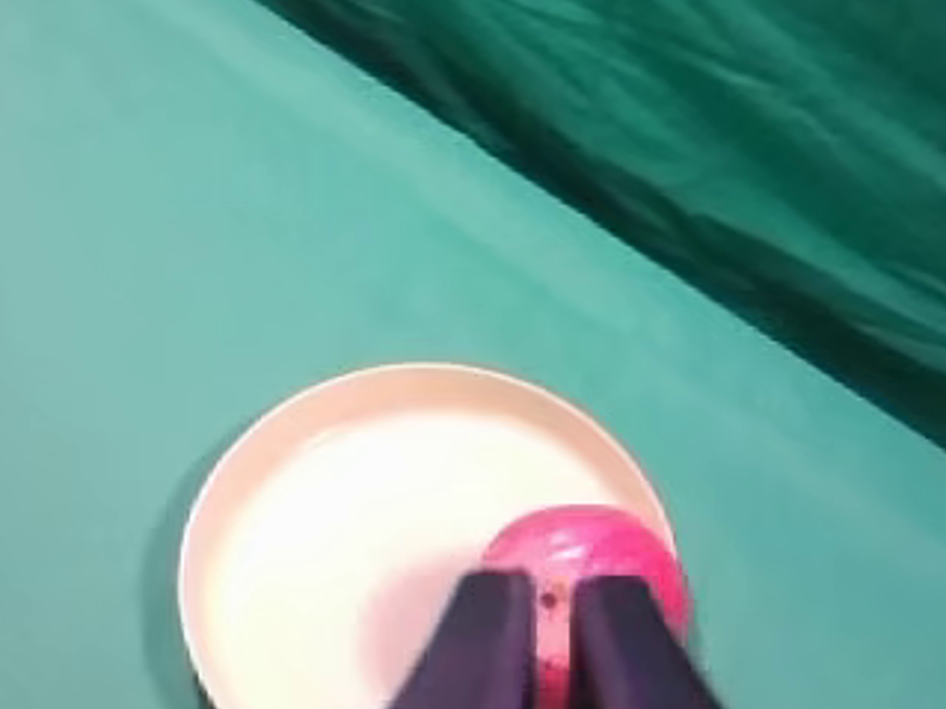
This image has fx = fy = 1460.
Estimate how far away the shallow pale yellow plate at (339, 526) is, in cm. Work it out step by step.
Real size ≈ 17.9 cm
Edge pixels: (197, 671), (571, 403)
Apparent size = √((571 - 197)² + (671 - 403)²) = 460 px
Distance from the camera = focal length × real size / apparent size = 1460 × 17.9 / 460 = 56.8 cm
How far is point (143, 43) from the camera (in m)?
0.729
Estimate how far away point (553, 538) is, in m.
0.490
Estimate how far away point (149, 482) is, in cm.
57.2
